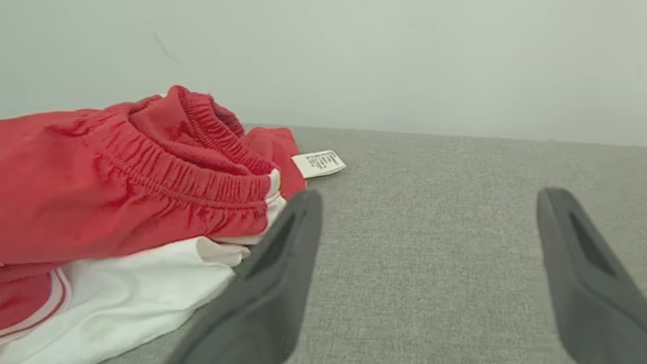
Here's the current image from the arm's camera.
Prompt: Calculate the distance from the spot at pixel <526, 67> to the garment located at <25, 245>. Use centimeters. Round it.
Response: ~51 centimeters

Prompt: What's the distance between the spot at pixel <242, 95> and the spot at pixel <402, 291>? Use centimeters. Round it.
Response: ~44 centimeters

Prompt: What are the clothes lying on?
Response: They are lying on a grey, fabric-like surface.

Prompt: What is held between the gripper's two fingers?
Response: Nothing

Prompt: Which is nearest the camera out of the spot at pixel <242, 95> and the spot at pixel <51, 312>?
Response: the spot at pixel <51, 312>

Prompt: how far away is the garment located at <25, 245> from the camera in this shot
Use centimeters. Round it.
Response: ~25 centimeters

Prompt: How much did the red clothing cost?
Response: The photo can't tell us what the clothing cost.

